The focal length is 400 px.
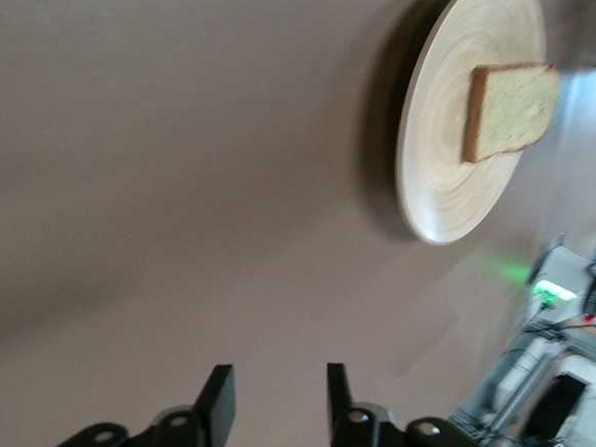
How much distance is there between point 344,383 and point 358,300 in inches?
13.75

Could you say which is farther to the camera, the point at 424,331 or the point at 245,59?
the point at 424,331

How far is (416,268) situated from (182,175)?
386 mm

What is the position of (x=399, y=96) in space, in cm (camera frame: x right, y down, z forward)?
(10.5, -13.1, 41.0)

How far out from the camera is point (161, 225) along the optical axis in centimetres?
28.2

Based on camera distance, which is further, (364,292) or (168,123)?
(364,292)

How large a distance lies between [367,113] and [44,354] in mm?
329

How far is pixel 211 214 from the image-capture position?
30.7cm

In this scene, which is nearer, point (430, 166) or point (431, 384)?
point (430, 166)

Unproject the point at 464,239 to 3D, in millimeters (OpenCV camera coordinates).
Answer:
(270, 26, 633)

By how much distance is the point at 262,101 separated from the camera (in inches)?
12.04

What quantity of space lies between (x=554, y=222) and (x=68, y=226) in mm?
1070

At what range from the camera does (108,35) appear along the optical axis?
0.741ft

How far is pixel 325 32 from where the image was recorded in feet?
1.061

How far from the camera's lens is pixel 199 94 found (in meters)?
0.271

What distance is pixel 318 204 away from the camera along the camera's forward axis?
38.2 cm

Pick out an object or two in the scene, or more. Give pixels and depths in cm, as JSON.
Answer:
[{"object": "plate", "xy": [440, 182], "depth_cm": 48.6}]

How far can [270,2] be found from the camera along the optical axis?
284 millimetres
